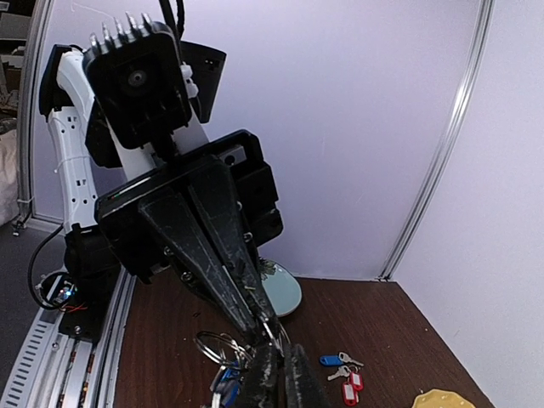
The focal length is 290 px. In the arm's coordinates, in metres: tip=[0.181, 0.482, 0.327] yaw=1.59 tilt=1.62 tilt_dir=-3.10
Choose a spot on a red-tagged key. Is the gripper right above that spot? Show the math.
Red-tagged key: at (350, 395)
Where the gripper would land: below the picture
Offset right in the picture ≈ 0.220 m
Offset up in the picture ≈ 0.190 m
Picture right, in the arm's axes = (cos(yaw), sin(yaw)) = (cos(1.59), sin(1.59)) = (-0.019, 1.000)
Picture up, in the arm's axes = (-sin(yaw), cos(yaw)) = (-1.000, -0.019)
Move = offset right * picture right + offset up * picture up = 0.220 * (-0.019, 1.000) + 0.190 * (-1.000, -0.019) = (-0.194, 0.216) m
Target = tip + move = (0.181, 0.482) + (-0.194, 0.216) = (-0.013, 0.698) m
Distance to move = sqrt((-0.194)^2 + 0.216^2) = 0.290 m
Lined up (within 0.02 m)? 0.290 >= 0.02, so no
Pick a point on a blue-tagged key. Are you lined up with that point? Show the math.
Blue-tagged key: at (327, 360)
Where the gripper would land: below the picture
Offset right in the picture ≈ 0.186 m
Offset up in the picture ≈ 0.262 m
Picture right, in the arm's axes = (cos(yaw), sin(yaw)) = (cos(1.59), sin(1.59)) = (-0.019, 1.000)
Picture up, in the arm's axes = (-sin(yaw), cos(yaw)) = (-1.000, -0.019)
Move = offset right * picture right + offset up * picture up = 0.186 * (-0.019, 1.000) + 0.262 * (-1.000, -0.019) = (-0.266, 0.181) m
Target = tip + move = (0.181, 0.482) + (-0.266, 0.181) = (-0.085, 0.663) m
Distance to move = sqrt((-0.266)^2 + 0.181^2) = 0.322 m
Lined up (within 0.02 m)? 0.322 >= 0.02, so no
